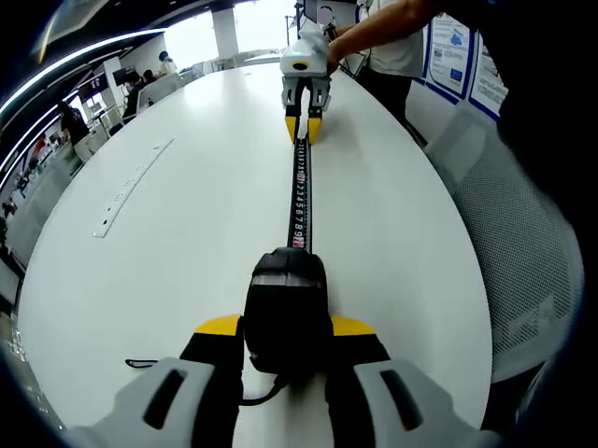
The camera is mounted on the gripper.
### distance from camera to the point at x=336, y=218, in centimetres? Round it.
22 centimetres

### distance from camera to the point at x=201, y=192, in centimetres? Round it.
26 centimetres

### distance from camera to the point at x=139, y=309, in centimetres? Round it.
16 centimetres

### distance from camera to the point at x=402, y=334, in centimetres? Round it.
14 centimetres

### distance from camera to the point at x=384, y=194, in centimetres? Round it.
25 centimetres

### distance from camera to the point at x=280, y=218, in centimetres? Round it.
23 centimetres

